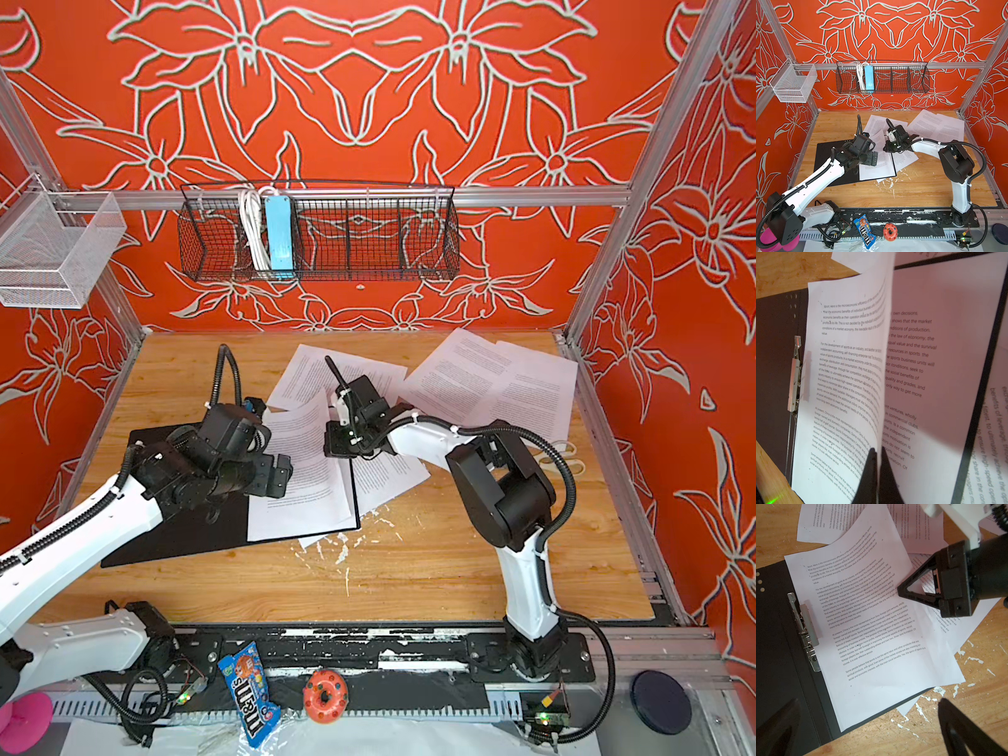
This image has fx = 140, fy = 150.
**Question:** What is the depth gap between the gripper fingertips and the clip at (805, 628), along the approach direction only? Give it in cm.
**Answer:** ~16.1 cm.

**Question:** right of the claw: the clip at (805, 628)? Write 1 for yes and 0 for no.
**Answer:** 0

